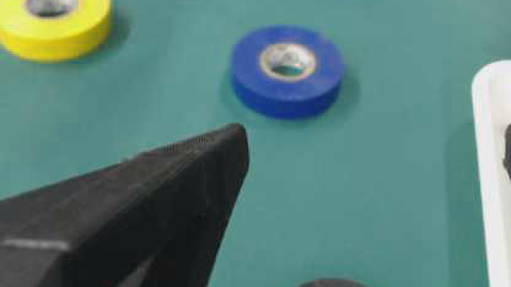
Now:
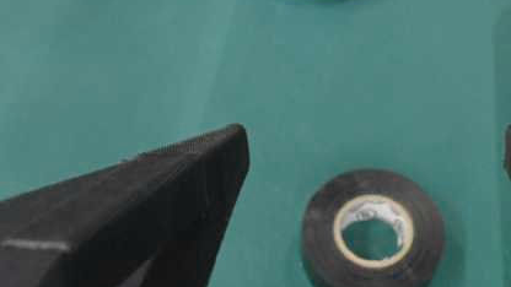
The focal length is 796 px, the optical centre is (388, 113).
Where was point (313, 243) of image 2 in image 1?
out of view
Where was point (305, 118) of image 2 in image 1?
[270, 232]
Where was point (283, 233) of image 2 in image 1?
out of view
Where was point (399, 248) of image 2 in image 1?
out of view
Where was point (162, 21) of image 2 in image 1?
[138, 144]
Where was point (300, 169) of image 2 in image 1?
[265, 280]
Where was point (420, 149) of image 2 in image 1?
[378, 260]
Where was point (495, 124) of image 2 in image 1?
[447, 236]
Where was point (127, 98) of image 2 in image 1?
hidden
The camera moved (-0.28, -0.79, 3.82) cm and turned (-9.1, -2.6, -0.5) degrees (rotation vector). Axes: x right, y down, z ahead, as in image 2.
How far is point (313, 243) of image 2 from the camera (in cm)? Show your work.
In image 1: out of view, so can't triangulate
Estimated depth ~ 35.5 cm
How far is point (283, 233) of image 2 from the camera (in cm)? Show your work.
In image 1: out of view, so can't triangulate
Estimated depth ~ 37.1 cm
